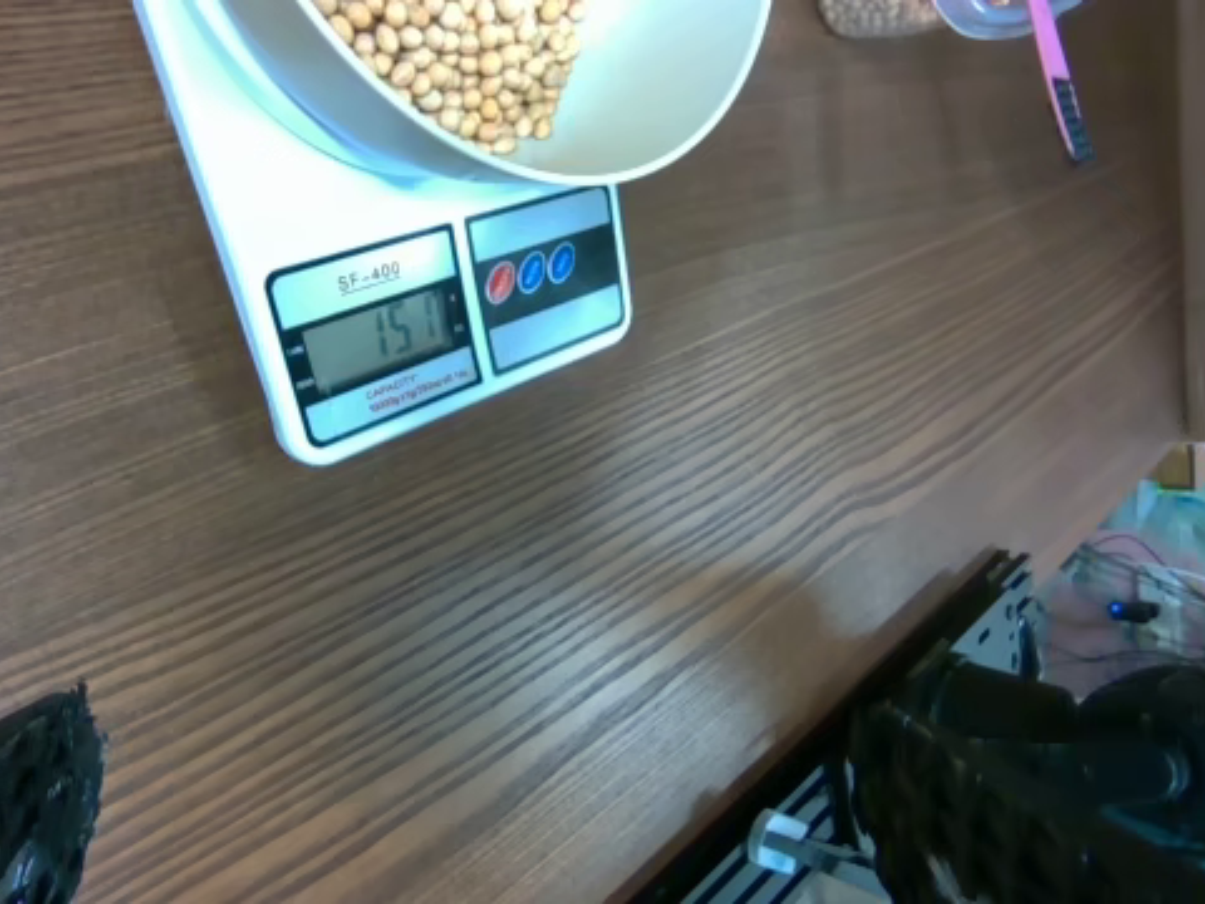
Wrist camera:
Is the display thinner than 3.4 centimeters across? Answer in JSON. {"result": true}
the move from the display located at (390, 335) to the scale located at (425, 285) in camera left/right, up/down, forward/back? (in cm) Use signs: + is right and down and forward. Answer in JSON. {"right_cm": 1.1, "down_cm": -1.7, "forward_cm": 0.4}
